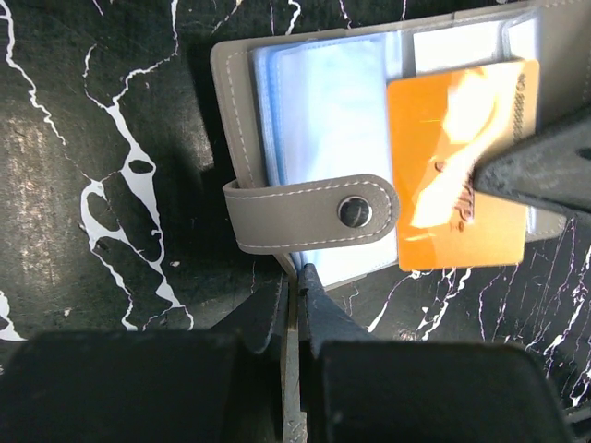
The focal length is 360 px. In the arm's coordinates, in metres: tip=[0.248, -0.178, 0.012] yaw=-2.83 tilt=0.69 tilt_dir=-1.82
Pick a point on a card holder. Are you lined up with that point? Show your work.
Card holder: at (565, 20)
Where the gripper would land, going straight down: (286, 266)
Error right in the picture ≈ 0.102 m
Error up in the picture ≈ 0.098 m
Picture right, in the arm's axes = (cos(yaw), sin(yaw)) = (cos(-2.83), sin(-2.83)) = (-0.952, -0.307)
Picture up, in the arm's axes = (-sin(yaw), cos(yaw)) = (0.307, -0.952)
Move = error right * picture right + error up * picture up = 0.102 * (-0.952, -0.307) + 0.098 * (0.307, -0.952) = (-0.067, -0.125) m
Target = tip + move = (0.248, -0.178) + (-0.067, -0.125) = (0.181, -0.303) m
Length of the move = sqrt((-0.067)^2 + (-0.125)^2) = 0.142 m
Lined up (within 0.02 m)? 0.142 >= 0.02, so no
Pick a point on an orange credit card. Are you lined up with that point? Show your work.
Orange credit card: at (454, 119)
Where the gripper would land, going straight down: (286, 266)
Error right in the picture ≈ 0.062 m
Error up in the picture ≈ 0.061 m
Picture right, in the arm's axes = (cos(yaw), sin(yaw)) = (cos(-2.83), sin(-2.83)) = (-0.952, -0.307)
Picture up, in the arm's axes = (-sin(yaw), cos(yaw)) = (0.307, -0.952)
Move = error right * picture right + error up * picture up = 0.062 * (-0.952, -0.307) + 0.061 * (0.307, -0.952) = (-0.040, -0.077) m
Target = tip + move = (0.248, -0.178) + (-0.040, -0.077) = (0.208, -0.255) m
Length of the move = sqrt((-0.040)^2 + (-0.077)^2) = 0.087 m
Lined up (within 0.02 m)? 0.087 >= 0.02, so no
